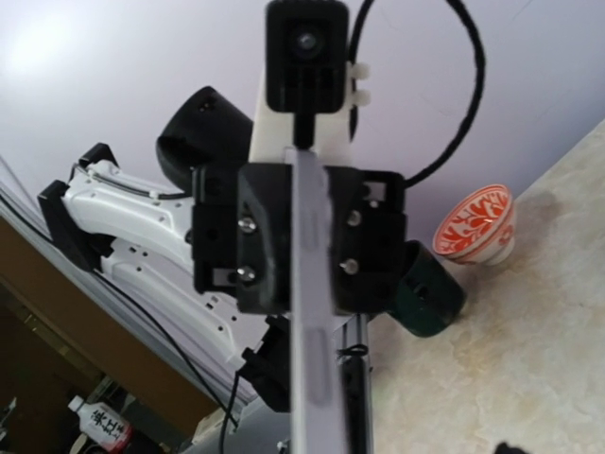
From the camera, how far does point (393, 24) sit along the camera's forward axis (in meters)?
0.608

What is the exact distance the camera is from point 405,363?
55.9 cm

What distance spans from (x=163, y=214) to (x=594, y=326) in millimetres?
374

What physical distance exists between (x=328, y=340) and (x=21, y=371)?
612.1 cm

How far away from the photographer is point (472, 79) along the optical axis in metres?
0.627

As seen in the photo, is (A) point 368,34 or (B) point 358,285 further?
(A) point 368,34

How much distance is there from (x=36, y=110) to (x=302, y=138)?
644mm

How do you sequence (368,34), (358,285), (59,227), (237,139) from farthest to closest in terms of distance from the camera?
(368,34)
(59,227)
(237,139)
(358,285)

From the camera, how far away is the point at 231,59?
0.644m

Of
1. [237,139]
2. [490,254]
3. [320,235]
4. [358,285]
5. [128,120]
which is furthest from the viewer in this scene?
[128,120]

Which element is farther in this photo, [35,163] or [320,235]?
[35,163]

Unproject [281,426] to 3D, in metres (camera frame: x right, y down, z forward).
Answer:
(-0.024, 0.288, 0.668)

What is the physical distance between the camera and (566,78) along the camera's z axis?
0.612 meters

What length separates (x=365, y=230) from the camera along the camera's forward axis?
23.3 cm

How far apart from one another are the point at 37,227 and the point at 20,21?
0.340 metres

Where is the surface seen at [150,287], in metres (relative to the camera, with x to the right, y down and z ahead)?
(-0.158, 0.064, 0.505)

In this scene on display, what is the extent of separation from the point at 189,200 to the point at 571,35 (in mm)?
565

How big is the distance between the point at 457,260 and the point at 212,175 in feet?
1.306

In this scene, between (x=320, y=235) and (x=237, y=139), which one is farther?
(x=237, y=139)

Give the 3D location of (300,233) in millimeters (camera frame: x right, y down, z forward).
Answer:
(1, 1, 115)

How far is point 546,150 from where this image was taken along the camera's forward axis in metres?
0.652

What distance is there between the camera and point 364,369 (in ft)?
1.999

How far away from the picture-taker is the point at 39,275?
1625mm
